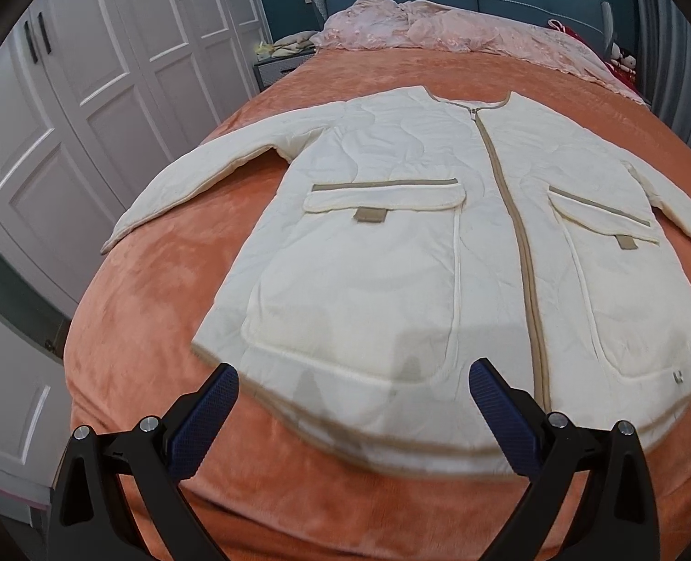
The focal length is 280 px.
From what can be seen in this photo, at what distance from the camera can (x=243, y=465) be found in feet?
0.517

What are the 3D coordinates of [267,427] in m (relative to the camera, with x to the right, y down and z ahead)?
(-0.054, 0.102, 0.172)

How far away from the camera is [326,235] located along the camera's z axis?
240 mm

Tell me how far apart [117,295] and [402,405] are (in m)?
0.351

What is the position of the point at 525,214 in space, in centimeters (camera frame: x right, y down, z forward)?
(17.1, -6.3, 22.6)

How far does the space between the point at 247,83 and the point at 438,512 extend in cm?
197.1

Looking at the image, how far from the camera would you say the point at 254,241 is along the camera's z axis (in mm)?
263

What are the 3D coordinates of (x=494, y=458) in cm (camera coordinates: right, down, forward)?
(8.4, 10.2, 12.1)

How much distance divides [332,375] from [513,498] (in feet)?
0.493

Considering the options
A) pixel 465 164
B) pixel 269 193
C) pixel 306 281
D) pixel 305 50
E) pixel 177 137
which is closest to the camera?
pixel 306 281

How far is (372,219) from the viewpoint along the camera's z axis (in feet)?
0.785

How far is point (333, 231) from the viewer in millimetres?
241

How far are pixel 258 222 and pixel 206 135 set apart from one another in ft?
4.187

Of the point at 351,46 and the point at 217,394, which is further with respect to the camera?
the point at 351,46

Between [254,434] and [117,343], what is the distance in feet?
0.648

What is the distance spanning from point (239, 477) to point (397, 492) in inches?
4.25

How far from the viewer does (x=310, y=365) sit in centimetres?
17.4

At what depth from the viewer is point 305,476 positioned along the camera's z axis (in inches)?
5.92

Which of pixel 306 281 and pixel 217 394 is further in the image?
pixel 306 281

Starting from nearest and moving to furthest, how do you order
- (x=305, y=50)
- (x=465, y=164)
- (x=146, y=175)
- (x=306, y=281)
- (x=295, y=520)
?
1. (x=295, y=520)
2. (x=306, y=281)
3. (x=465, y=164)
4. (x=146, y=175)
5. (x=305, y=50)

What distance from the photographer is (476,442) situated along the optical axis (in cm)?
12.5

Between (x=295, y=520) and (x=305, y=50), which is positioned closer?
(x=295, y=520)

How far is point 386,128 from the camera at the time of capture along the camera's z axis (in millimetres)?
356
